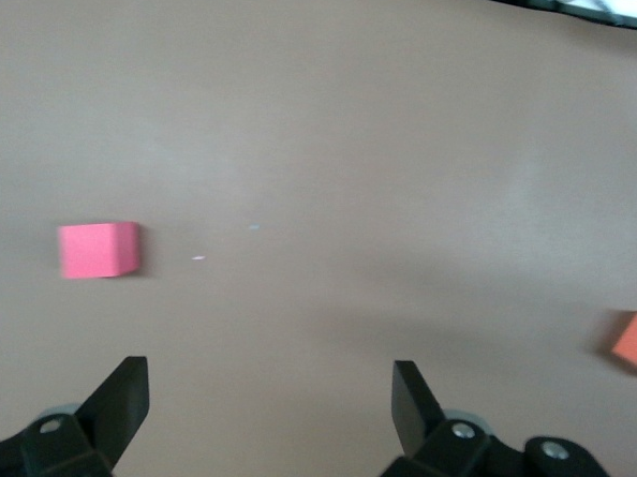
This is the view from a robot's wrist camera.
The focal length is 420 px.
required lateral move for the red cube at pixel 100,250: Left.
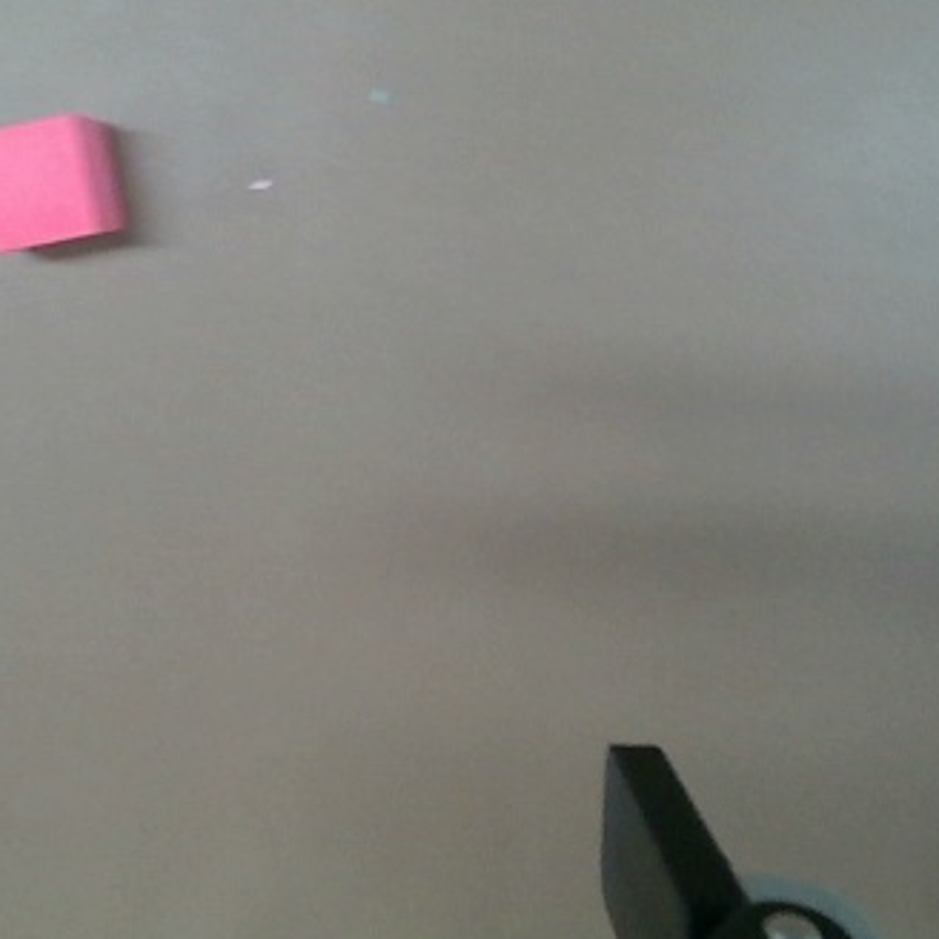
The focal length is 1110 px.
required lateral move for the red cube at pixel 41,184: Left.
